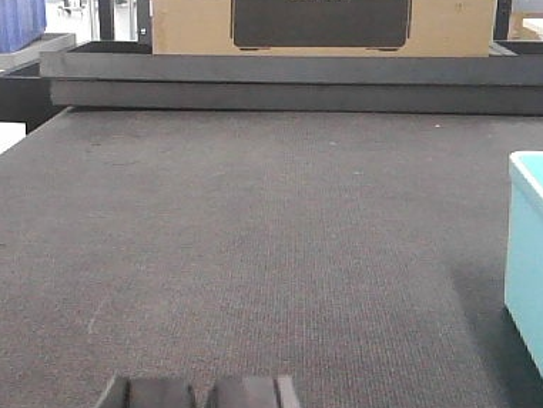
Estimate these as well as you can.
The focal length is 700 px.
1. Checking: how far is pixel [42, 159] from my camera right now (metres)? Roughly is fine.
Roughly 0.78 metres.
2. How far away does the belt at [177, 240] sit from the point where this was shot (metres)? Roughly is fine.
Roughly 0.57 metres.
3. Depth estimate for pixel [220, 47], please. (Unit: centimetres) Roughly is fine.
Roughly 102 centimetres.
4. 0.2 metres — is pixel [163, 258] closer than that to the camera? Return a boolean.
False
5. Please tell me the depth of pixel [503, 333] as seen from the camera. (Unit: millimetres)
Roughly 450 millimetres.
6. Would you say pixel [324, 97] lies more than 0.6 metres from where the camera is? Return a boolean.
True
